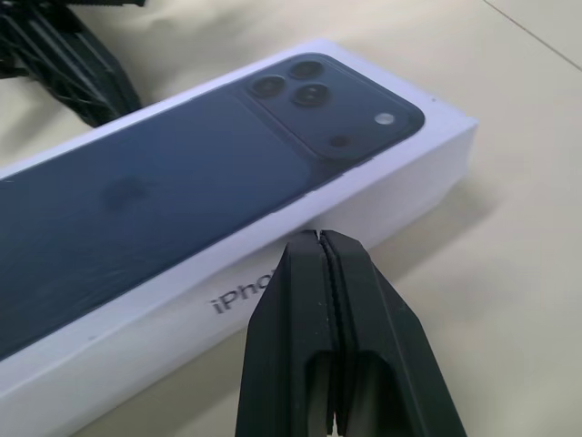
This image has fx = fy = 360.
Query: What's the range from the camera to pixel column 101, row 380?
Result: 8.8 centimetres
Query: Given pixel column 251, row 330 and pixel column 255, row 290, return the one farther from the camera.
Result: Pixel column 255, row 290
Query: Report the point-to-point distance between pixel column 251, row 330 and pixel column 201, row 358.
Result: 5.9 centimetres
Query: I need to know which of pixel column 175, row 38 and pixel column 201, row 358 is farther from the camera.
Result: Pixel column 175, row 38
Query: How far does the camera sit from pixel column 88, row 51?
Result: 15.4 centimetres
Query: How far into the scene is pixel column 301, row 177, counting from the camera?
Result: 10.3 centimetres
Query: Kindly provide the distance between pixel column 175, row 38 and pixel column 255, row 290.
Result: 19.1 centimetres
